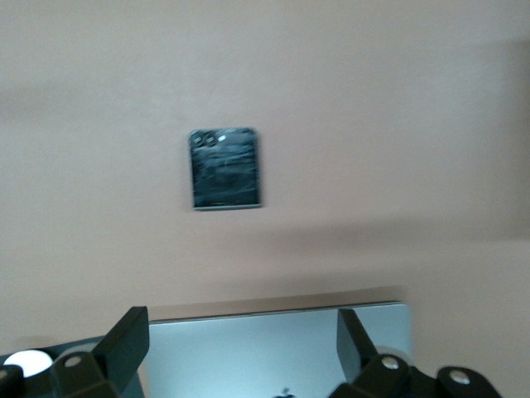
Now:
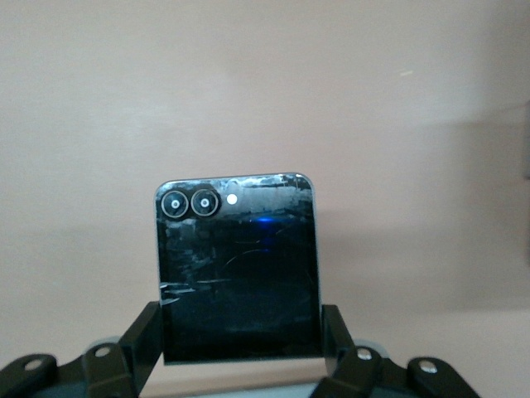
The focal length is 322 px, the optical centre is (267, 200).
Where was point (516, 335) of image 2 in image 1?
out of view
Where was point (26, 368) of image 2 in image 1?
on the gripper
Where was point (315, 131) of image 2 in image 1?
[356, 57]
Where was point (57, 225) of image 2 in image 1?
[115, 153]
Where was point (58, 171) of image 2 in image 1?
[114, 102]
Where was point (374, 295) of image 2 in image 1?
[415, 220]
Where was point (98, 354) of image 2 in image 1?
on the gripper
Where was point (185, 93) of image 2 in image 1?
[229, 23]
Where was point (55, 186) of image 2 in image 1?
[112, 117]
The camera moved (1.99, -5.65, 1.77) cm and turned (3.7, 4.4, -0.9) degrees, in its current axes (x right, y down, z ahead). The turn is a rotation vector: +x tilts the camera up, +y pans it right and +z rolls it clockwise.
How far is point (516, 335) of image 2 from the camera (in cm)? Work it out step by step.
In image 1: out of view, so can't triangulate
Depth ≈ 37.0 cm
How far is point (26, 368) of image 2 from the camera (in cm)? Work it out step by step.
In image 1: it moves with the camera, so can't triangulate
Depth ≈ 10.0 cm
